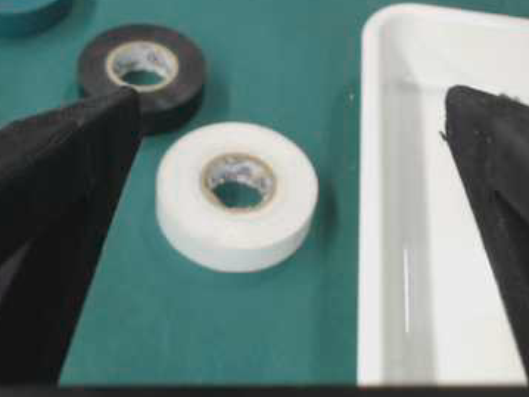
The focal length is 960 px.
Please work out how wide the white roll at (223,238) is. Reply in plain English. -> It measures about 2.9 inches.
